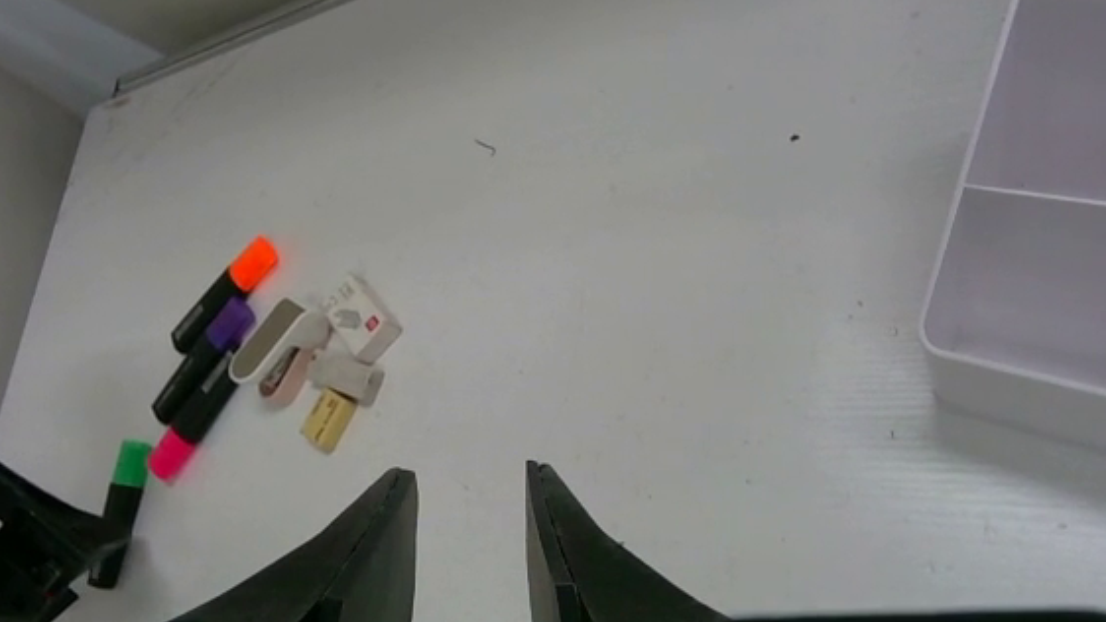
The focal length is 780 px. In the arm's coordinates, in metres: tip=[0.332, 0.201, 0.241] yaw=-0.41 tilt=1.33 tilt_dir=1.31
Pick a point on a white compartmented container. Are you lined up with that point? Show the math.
White compartmented container: at (1026, 298)
Spot straight below the gripper: (764, 608)
Error right in the picture ≈ 0.114 m
Error up in the picture ≈ 0.093 m
Picture right, in the arm's axes = (cos(yaw), sin(yaw)) = (cos(-0.41), sin(-0.41)) = (0.917, -0.399)
Picture up, in the arm's axes = (-sin(yaw), cos(yaw)) = (0.399, 0.917)
Move = error right × picture right + error up × picture up = 0.114 × (0.917, -0.399) + 0.093 × (0.399, 0.917) = (0.142, 0.040) m
New position = tip + move = (0.332, 0.201) + (0.142, 0.040) = (0.474, 0.241) m
Length of the move = √(0.142² + 0.040²) = 0.148 m
Lined up (within 0.02 m)? 0.148 ≥ 0.02, so no
